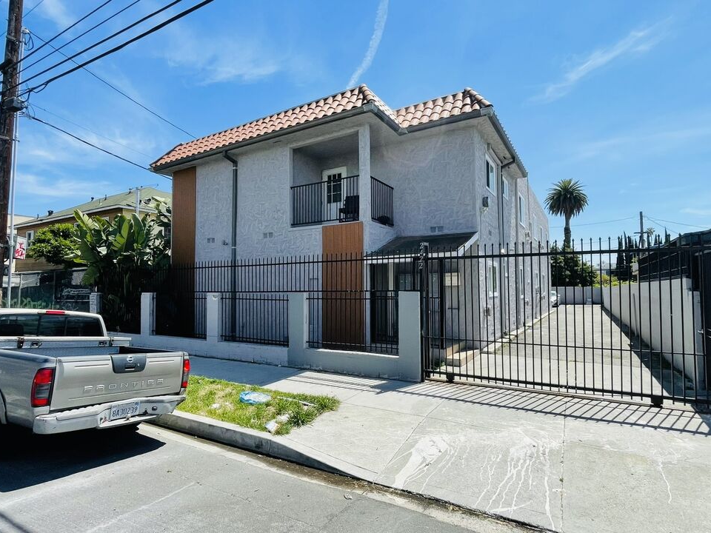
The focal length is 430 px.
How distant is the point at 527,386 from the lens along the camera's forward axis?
7381 millimetres

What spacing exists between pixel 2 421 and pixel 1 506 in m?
1.19

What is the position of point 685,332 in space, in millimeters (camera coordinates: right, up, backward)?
(6955, -1391, -8719)

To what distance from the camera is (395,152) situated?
40.7 ft

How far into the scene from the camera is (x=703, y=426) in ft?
17.4

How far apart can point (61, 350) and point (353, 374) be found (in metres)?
4.80

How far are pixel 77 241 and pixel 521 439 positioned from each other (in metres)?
13.9

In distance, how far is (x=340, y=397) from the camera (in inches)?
274

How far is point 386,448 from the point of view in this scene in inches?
197

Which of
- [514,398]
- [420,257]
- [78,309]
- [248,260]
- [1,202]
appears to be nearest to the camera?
[514,398]

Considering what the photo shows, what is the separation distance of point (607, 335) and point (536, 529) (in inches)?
525

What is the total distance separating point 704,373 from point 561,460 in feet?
12.6

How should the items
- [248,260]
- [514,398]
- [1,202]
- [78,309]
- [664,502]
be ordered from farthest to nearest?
1. [78,309]
2. [248,260]
3. [1,202]
4. [514,398]
5. [664,502]

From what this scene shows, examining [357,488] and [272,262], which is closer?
[357,488]

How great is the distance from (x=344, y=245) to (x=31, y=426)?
759 centimetres

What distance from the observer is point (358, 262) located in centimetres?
1050

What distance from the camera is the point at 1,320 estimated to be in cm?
575

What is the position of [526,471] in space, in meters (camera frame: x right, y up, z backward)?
(1.77, -2.11, -4.31)

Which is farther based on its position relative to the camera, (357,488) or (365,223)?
(365,223)

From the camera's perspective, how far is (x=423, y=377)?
779 centimetres

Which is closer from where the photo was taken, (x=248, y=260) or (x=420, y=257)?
(x=420, y=257)

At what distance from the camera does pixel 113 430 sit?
19.5ft

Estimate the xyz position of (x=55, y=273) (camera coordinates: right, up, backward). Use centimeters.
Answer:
(-1216, -28, -1774)
